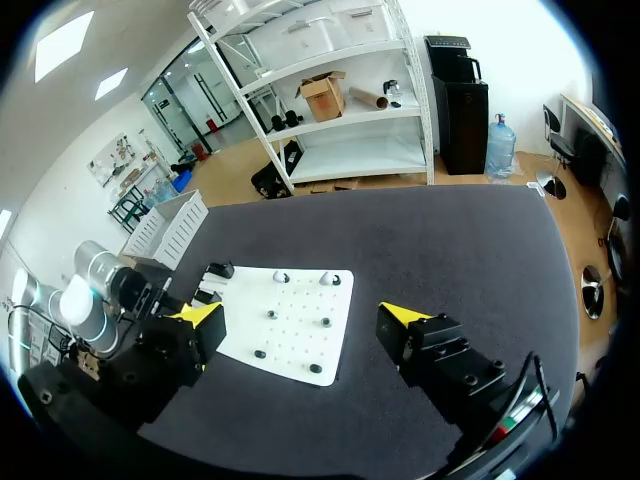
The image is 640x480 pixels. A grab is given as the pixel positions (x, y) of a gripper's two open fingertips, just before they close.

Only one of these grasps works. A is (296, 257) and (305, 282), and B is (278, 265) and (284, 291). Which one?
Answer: B

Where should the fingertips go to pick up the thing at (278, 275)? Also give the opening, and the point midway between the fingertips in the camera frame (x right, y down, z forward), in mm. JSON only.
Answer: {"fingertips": [[273, 286], [288, 268]], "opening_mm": 37, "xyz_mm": [-41, 69, 323]}

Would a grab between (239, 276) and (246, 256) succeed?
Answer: No

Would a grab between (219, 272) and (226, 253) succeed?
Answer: No

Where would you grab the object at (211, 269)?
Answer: [[207, 276], [242, 268]]

